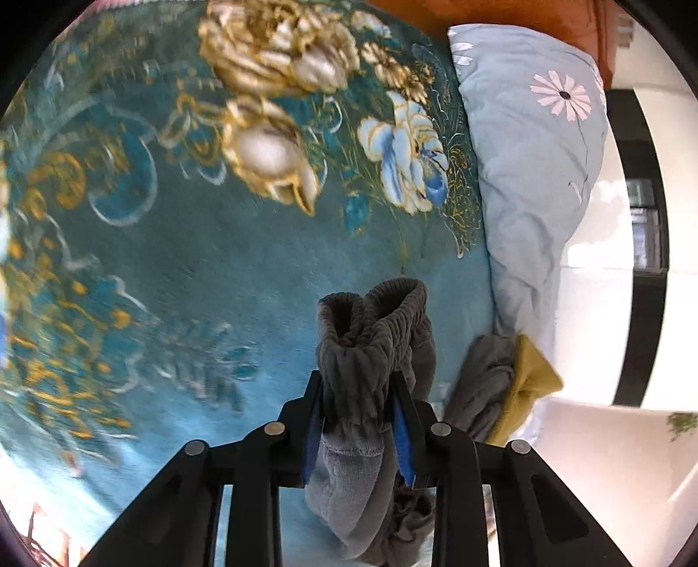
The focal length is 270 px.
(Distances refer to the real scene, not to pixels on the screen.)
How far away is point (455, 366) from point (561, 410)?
2434 millimetres

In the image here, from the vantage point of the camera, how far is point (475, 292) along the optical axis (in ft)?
1.51

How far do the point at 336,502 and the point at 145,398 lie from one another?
141 millimetres

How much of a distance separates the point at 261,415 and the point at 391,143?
326mm

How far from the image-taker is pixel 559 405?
185.1 centimetres

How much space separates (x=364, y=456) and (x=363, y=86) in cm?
36.1

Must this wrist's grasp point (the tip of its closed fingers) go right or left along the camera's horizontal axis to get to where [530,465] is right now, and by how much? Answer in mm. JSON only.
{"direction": "right", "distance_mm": 49}

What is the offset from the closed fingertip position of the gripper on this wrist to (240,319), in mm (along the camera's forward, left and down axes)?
(55, 82, -23)

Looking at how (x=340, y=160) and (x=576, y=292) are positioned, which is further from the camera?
(x=576, y=292)

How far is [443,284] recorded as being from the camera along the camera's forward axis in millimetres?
378

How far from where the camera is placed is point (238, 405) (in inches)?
7.31

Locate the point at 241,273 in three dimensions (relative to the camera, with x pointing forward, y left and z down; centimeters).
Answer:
(18.4, 8.1, -2.2)

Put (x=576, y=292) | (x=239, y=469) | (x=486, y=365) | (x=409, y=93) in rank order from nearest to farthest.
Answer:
(x=239, y=469) → (x=409, y=93) → (x=486, y=365) → (x=576, y=292)

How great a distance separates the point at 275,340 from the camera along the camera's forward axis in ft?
0.68

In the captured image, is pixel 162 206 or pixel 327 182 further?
pixel 327 182

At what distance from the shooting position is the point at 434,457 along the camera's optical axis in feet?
0.21

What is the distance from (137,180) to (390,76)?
13.74 inches

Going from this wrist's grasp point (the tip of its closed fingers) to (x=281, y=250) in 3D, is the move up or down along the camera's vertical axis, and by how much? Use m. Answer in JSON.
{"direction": "up", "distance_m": 0.077}

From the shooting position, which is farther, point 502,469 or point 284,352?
point 284,352

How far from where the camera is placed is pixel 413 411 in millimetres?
82

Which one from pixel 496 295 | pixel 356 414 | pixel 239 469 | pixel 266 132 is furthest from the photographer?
pixel 496 295

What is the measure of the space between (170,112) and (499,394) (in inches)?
22.19

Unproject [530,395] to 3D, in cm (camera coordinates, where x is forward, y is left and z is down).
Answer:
(43.9, -36.4, 18.8)

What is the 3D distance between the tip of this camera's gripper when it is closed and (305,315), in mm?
105

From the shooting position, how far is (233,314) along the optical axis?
0.18 m

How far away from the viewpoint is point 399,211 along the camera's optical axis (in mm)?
301

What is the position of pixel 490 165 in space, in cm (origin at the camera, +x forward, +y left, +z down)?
(43.0, -27.2, -27.3)
